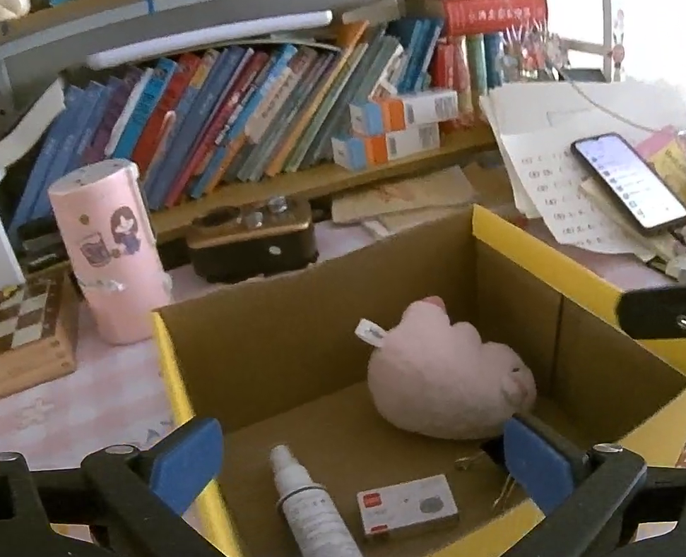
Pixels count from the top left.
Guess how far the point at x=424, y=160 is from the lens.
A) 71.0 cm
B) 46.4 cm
A

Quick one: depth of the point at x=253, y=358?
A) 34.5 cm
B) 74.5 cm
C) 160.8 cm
A

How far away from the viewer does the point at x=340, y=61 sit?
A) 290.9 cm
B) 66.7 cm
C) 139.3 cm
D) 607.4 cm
B

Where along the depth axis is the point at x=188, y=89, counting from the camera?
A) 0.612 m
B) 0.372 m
A

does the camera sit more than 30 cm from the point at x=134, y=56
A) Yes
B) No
A

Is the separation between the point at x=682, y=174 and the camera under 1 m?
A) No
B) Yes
B

